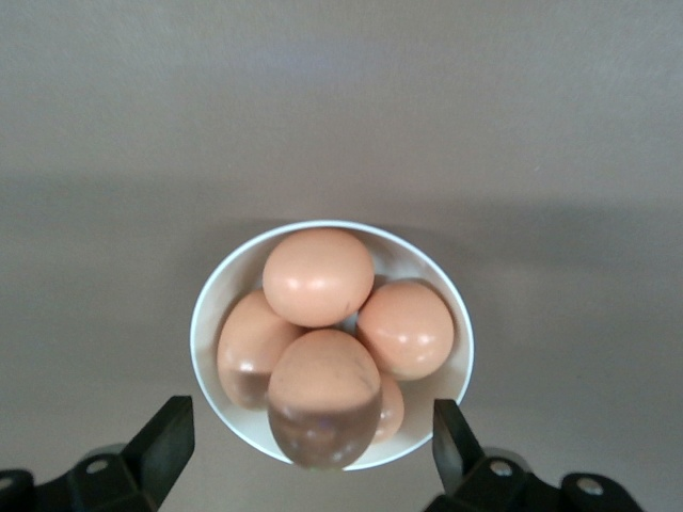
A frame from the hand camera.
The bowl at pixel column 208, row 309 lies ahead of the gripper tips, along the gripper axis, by 1.7 cm.
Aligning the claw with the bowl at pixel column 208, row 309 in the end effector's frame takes 4.7 cm to the left and 3.6 cm up.
